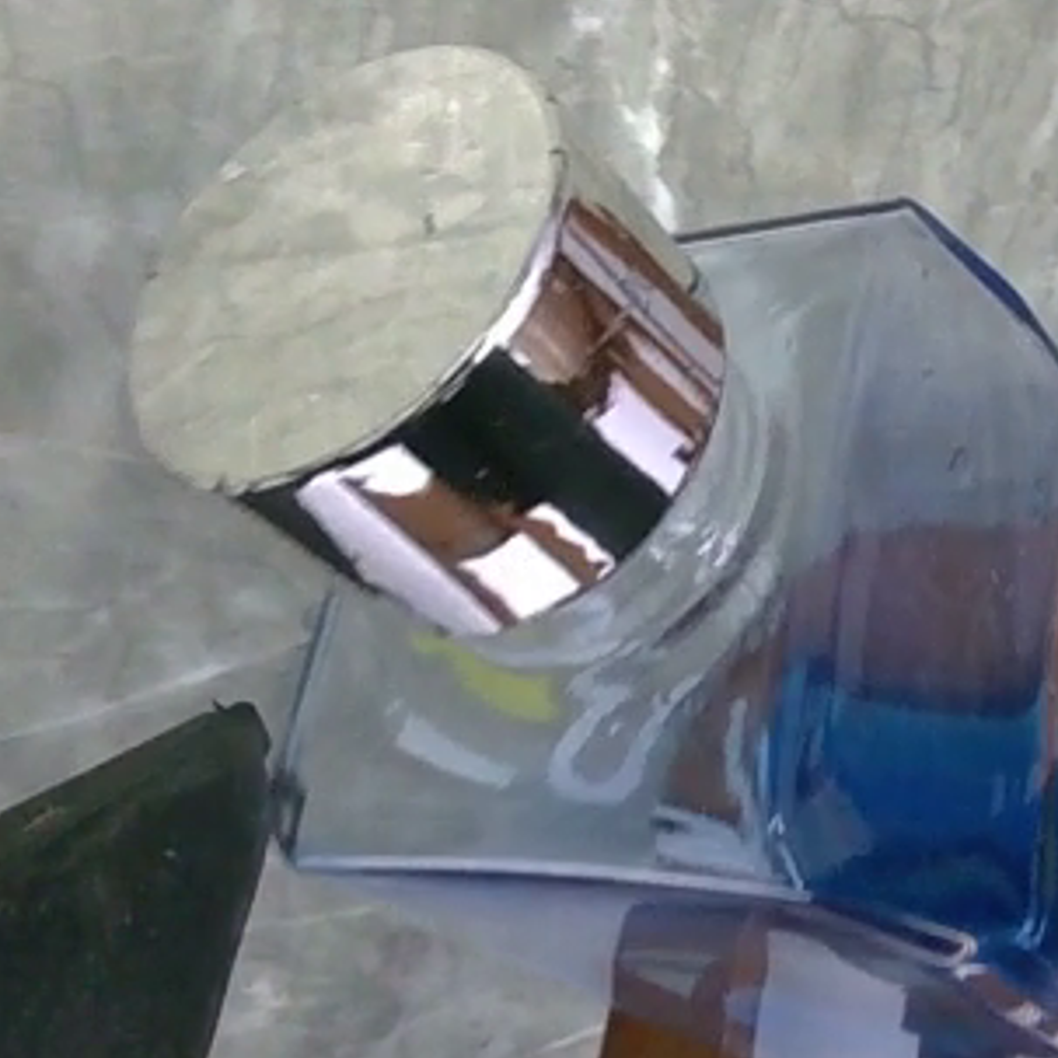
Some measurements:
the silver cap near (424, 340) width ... 4 cm
